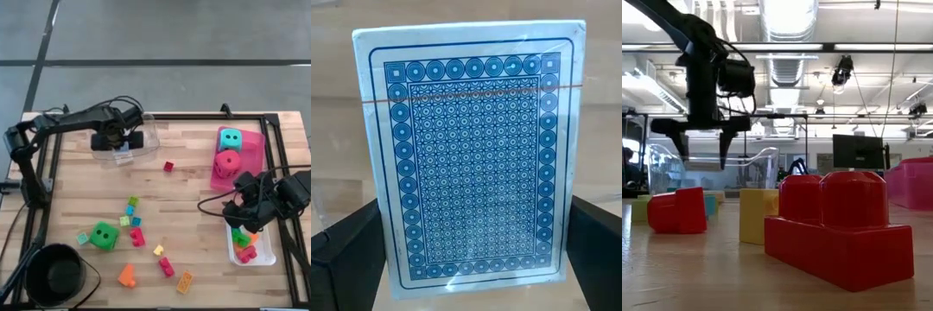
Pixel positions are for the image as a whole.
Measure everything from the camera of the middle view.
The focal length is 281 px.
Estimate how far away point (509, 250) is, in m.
0.093
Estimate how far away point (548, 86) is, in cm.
7.8
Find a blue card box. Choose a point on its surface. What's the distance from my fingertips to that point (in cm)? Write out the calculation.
Where the fingertips would meet: at (476, 206), depth: about 11.0 cm
Blue card box: at (472, 160), depth: about 8.3 cm
Forward = object depth - fingertip depth = 8.3 - 11.0 = -2.7 cm
Right of the fingertips: about -0.4 cm
Down from the fingertips: about -1.8 cm
Straight-line distance = sqrt(forward^2 + right^2 + down^2) = sqrt((-2.7)^2 + (-0.4)^2 + (-1.8)^2) = 3.3 cm
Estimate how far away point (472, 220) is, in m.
0.089
